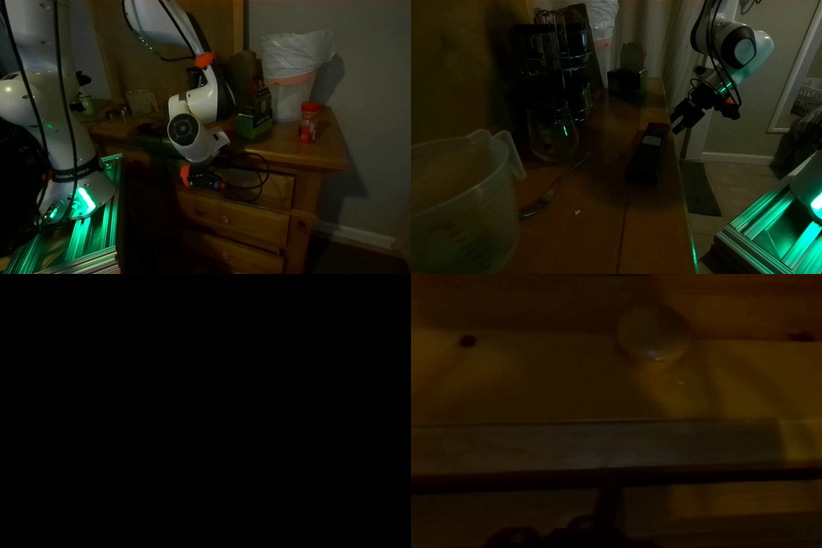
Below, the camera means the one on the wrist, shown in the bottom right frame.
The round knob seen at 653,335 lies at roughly 231 millimeters from the camera.
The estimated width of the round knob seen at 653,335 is 47 millimeters.
